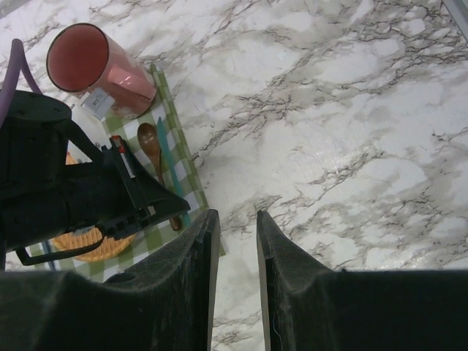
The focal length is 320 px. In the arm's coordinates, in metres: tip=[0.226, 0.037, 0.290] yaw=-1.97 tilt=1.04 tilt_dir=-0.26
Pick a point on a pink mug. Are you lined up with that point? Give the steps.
Pink mug: at (92, 69)
Going straight down, the gripper lands at: (294, 222)
Error right in the image ≈ -0.217 m
Error up in the image ≈ 0.179 m
Image right, in the arm's axes = (cos(yaw), sin(yaw)) = (cos(-1.97), sin(-1.97)) = (-0.389, -0.921)
Image up, in the arm's axes = (-sin(yaw), cos(yaw)) = (0.921, -0.389)
Move = error right · image right + error up · image up = -0.217 · (-0.389, -0.921) + 0.179 · (0.921, -0.389) = (0.249, 0.130) m
New position = tip + move = (0.226, 0.037) + (0.249, 0.130) = (0.475, 0.167) m
Distance to move = √(0.249² + 0.130²) = 0.281 m
Lined up (within 0.02 m)? 0.281 ≥ 0.02, so no
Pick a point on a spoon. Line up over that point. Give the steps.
Spoon: at (146, 131)
Going straight down, the gripper lands at: (294, 222)
Error right in the image ≈ -0.206 m
Error up in the image ≈ 0.130 m
Image right, in the arm's axes = (cos(yaw), sin(yaw)) = (cos(-1.97), sin(-1.97)) = (-0.389, -0.921)
Image up, in the arm's axes = (-sin(yaw), cos(yaw)) = (0.921, -0.389)
Move = error right · image right + error up · image up = -0.206 · (-0.389, -0.921) + 0.130 · (0.921, -0.389) = (0.200, 0.139) m
New position = tip + move = (0.226, 0.037) + (0.200, 0.139) = (0.426, 0.176) m
Distance to move = √(0.200² + 0.139²) = 0.244 m
Lined up to begin with (within 0.02 m)? 0.244 ≥ 0.02, so no
